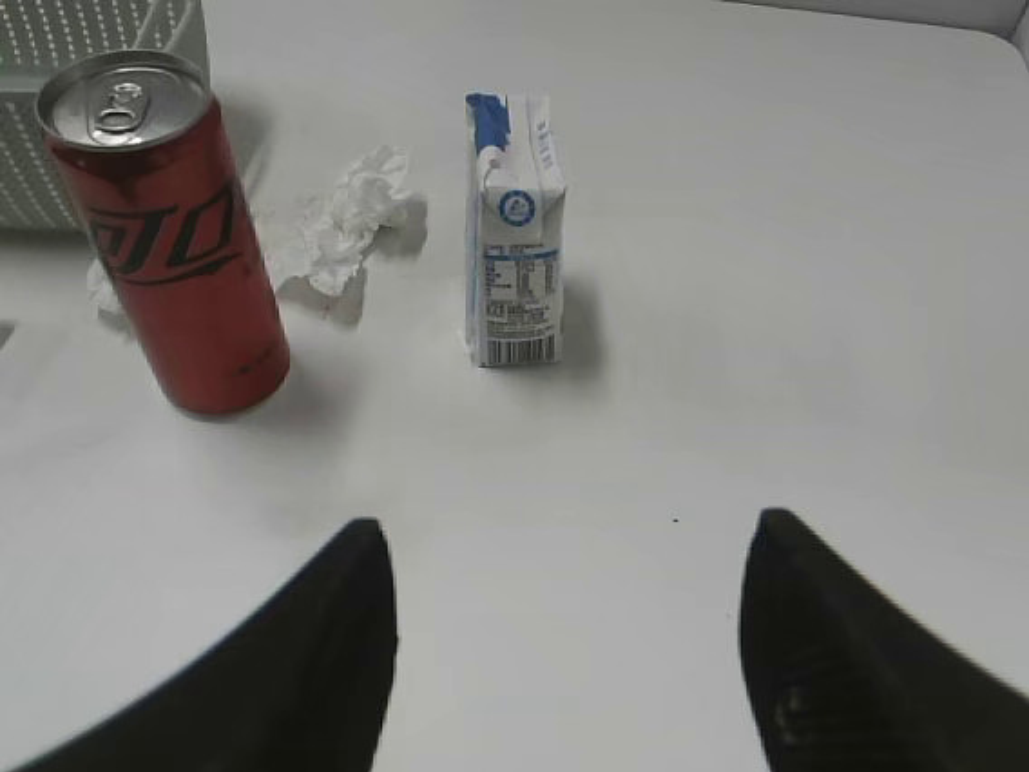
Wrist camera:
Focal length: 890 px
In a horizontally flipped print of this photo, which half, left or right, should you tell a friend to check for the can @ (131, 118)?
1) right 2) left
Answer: 1) right
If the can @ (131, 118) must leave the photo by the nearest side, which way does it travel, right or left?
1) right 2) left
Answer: 2) left
